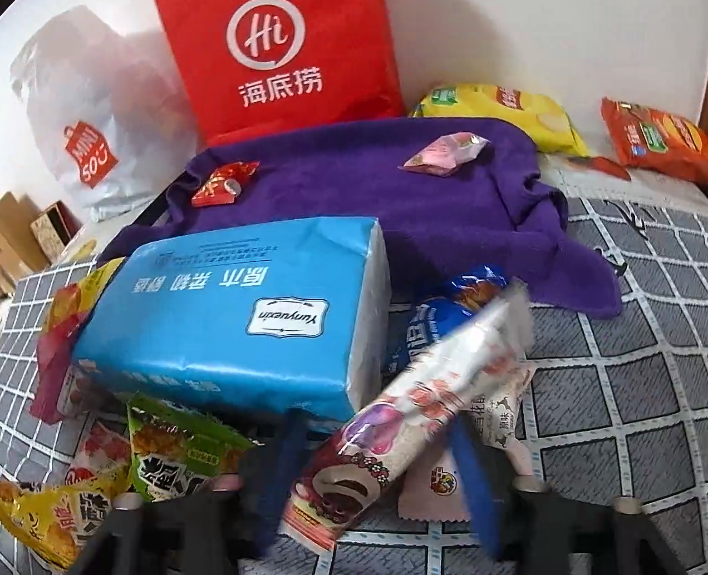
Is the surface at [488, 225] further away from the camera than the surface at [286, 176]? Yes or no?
no

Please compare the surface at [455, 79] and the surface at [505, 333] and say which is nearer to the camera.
the surface at [505, 333]

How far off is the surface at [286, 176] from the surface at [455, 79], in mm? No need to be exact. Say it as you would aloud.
two hundred forty-five millimetres

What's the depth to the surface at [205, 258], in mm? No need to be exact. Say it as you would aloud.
one hundred forty-seven millimetres

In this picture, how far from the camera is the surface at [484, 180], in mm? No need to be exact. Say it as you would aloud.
two hundred forty-five millimetres

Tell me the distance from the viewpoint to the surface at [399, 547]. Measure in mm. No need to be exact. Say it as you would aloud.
one hundred one millimetres

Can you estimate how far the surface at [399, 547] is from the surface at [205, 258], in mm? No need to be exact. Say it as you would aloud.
one hundred forty-seven millimetres

